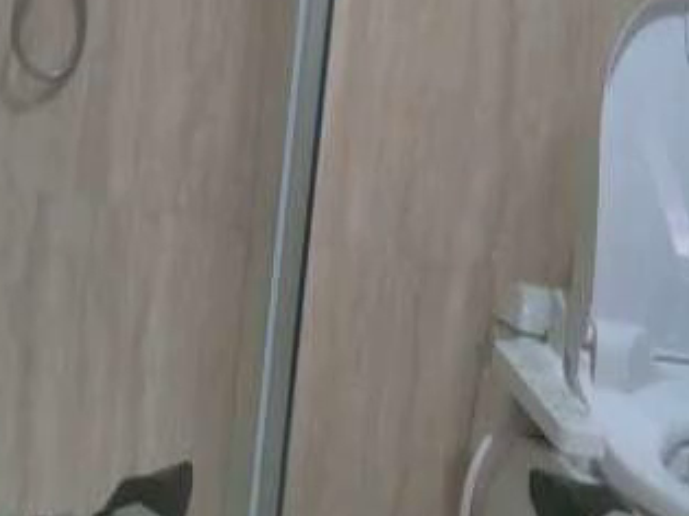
the surface at x=427, y=158 z-depth = 4.5 feet
the surface at x=64, y=455 z-depth = 4.2 feet
range to the surface at x=495, y=88 = 4.6 feet
the surface at x=392, y=84 distance to camera = 4.4 feet
